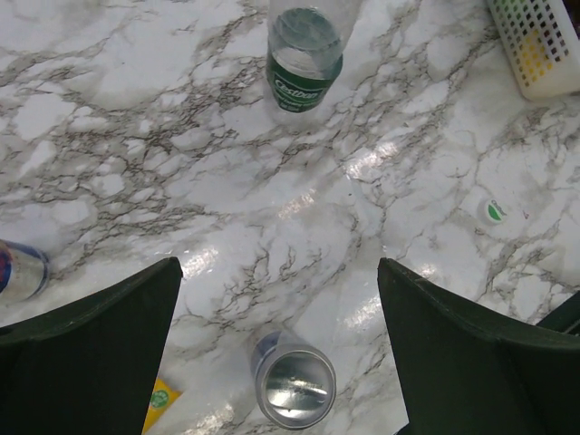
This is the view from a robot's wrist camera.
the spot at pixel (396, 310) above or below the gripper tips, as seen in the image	below
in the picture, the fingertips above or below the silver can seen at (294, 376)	above
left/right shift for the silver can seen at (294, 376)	0.8 centimetres right
